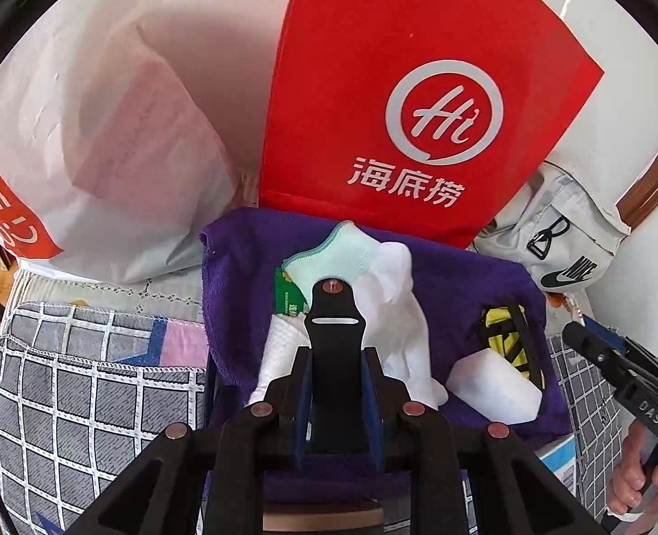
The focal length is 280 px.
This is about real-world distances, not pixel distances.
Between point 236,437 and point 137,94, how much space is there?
14.8 centimetres

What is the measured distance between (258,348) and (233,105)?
0.724ft

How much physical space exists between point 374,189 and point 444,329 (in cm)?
14.5

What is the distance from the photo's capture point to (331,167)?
19.8cm

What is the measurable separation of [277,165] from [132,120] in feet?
0.378

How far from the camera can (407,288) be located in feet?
0.531

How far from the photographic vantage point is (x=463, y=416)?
0.660ft

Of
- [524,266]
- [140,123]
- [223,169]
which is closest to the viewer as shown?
[140,123]

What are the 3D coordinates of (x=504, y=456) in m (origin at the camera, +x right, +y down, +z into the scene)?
(0.043, 0.045, 0.047)

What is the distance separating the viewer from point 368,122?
165 millimetres

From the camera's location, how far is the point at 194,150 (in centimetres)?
15.5

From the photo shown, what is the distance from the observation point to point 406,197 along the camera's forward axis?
222mm

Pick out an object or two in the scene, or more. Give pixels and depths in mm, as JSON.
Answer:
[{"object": "black strap", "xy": [333, 328], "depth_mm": 108}, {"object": "red paper bag", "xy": [413, 99], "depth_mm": 148}, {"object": "purple towel", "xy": [244, 282], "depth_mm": 202}]

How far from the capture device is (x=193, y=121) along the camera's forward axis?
0.478ft

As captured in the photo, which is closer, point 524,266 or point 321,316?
point 321,316

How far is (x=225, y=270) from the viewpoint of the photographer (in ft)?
0.611

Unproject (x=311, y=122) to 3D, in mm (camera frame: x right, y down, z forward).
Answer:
(-12, -95, 166)
